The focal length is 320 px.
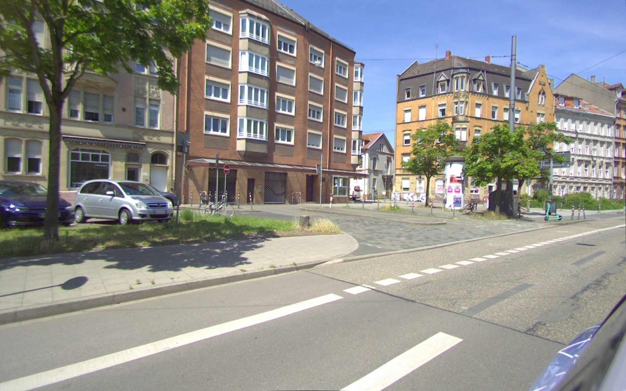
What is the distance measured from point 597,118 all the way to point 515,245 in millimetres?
61596

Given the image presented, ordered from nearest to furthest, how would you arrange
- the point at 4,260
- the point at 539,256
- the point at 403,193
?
the point at 4,260 → the point at 539,256 → the point at 403,193

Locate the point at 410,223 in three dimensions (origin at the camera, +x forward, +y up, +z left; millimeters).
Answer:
(15645, -1456, -4936)

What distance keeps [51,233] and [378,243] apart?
28.8ft

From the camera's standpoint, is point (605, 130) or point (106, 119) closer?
point (106, 119)

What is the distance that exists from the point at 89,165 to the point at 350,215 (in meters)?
21.1

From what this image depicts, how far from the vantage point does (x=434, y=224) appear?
1524 cm

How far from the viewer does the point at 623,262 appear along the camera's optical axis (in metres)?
7.37

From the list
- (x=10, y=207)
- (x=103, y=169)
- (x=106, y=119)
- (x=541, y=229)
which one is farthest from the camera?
(x=103, y=169)

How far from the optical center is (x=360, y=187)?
172ft

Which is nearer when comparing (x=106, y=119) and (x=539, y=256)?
(x=539, y=256)

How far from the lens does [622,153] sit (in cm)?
5581

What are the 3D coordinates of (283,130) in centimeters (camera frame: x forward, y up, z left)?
(3028, 554, 234)

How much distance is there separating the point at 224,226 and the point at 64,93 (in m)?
5.34

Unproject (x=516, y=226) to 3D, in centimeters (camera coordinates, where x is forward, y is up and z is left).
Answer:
(1569, -163, -1008)

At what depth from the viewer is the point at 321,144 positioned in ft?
108

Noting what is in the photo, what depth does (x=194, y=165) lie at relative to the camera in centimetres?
2490

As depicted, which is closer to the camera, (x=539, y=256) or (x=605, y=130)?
(x=539, y=256)

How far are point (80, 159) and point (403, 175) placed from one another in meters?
40.5

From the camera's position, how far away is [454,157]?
24.2 metres

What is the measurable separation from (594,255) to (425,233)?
4.91 m

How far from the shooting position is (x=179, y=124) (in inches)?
947

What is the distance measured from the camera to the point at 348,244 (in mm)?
9112
